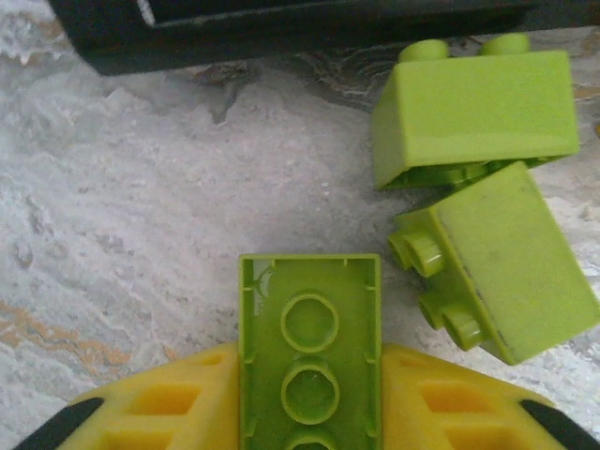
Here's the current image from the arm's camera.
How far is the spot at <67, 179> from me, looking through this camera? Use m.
0.097 metres
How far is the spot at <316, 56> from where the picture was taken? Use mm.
98 millimetres
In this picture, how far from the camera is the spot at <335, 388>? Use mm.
80 millimetres
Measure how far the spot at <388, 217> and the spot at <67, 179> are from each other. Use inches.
3.4 inches
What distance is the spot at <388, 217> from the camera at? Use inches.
3.8 inches
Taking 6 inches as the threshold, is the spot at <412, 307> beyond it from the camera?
no
